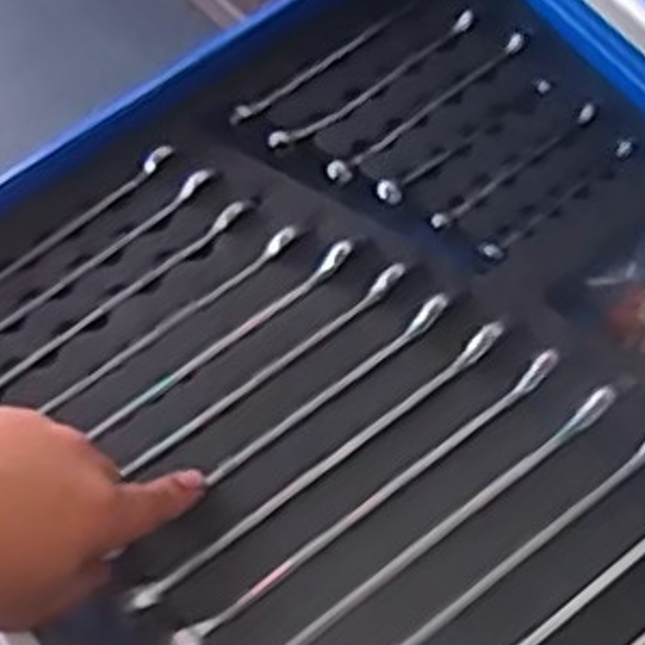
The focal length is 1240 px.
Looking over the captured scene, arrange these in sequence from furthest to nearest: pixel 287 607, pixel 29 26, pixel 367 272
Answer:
1. pixel 29 26
2. pixel 367 272
3. pixel 287 607

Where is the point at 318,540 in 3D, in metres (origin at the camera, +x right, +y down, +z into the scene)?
(-0.002, 0.094, 0.537)

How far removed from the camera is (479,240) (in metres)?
0.600

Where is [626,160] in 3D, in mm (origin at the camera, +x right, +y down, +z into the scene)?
(148, -79, 609)

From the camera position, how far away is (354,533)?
0.538 metres

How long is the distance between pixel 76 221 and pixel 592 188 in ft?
0.823

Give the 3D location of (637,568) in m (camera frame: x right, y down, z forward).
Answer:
(0.132, 0.103, 0.525)

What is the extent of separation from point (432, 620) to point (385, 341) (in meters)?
0.126

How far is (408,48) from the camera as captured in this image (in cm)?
64.1

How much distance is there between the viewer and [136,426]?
0.558 m

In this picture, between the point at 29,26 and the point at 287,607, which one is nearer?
the point at 287,607

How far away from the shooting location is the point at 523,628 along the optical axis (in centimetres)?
51.8

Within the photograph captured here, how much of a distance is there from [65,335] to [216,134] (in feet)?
0.414

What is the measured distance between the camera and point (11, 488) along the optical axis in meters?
0.449

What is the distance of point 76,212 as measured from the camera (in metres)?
0.603

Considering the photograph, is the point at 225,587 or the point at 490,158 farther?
the point at 490,158

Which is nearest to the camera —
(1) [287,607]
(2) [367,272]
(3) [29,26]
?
(1) [287,607]

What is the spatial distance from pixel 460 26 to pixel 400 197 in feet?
0.340

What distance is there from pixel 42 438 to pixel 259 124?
225 mm

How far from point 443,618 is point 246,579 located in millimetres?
84

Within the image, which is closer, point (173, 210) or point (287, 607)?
point (287, 607)

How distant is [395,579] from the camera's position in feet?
1.738

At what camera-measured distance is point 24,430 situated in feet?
1.545
